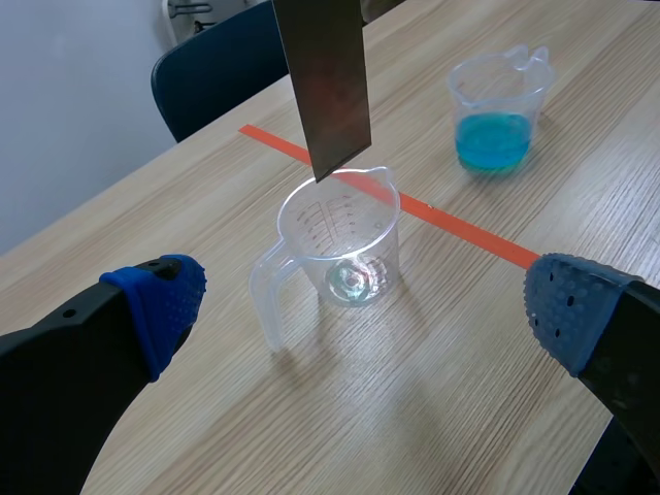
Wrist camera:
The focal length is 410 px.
Prompt: How far does the point at x=598, y=199 lie from the point of view of this shot?
Response: Around 370mm

Prompt: Where along the depth axis is the point at x=382, y=435, counting from the camera?
Response: Around 279mm

Prompt: Depth order question: does the point at x=347, y=258 come after the point at x=616, y=223 going away from the camera?
Response: No

Prompt: What depth does the camera see the point at x=617, y=100 at?
Response: Around 456mm

Prompt: Find the real distance, not the image one, between the point at x=414, y=405 and the point at x=382, y=435.
Response: Around 31mm

